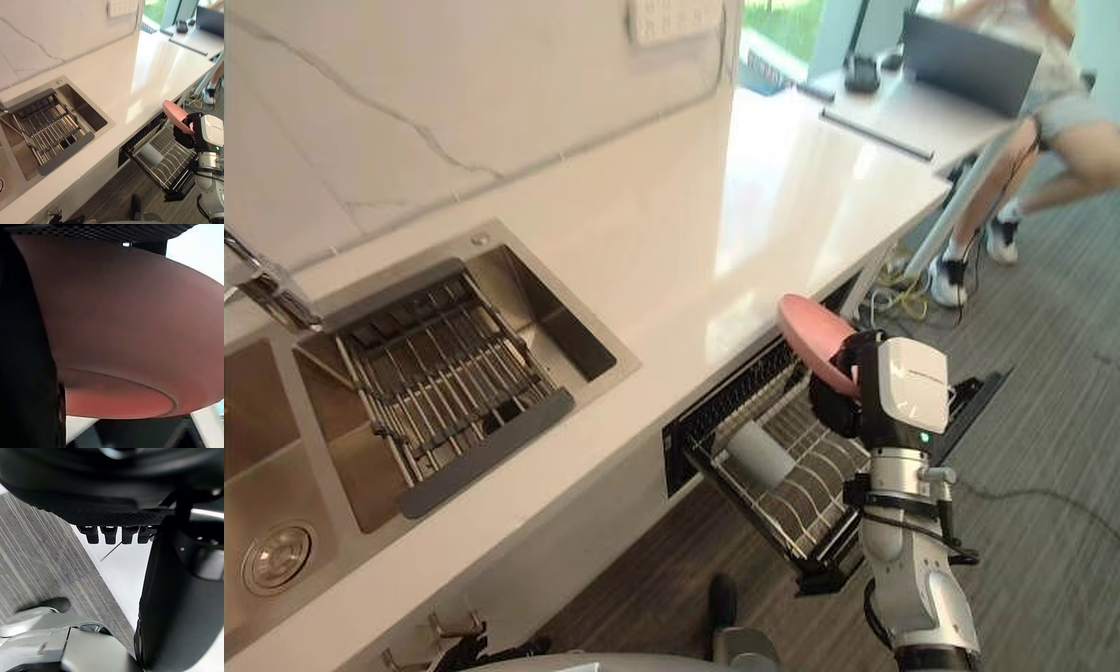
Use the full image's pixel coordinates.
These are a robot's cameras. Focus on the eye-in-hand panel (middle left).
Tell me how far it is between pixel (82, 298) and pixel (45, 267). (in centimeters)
1.3 centimeters
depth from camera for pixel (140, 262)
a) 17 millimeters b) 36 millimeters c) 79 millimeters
c
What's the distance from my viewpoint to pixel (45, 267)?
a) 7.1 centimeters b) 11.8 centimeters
a
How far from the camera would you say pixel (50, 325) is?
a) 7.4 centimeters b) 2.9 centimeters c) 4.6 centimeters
a
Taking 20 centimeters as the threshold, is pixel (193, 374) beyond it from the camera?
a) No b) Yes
a
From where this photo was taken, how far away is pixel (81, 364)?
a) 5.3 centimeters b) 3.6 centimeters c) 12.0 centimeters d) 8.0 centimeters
d
